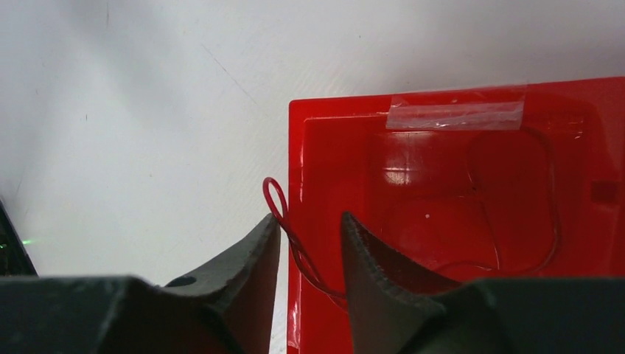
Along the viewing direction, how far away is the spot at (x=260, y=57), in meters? 0.252m
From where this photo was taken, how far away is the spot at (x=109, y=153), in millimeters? 361mm
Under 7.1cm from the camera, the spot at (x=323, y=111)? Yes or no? no
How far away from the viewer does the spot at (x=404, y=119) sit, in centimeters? 12.4cm
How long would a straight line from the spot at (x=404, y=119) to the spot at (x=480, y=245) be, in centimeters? 10.1cm
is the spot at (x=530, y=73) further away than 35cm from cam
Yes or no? no
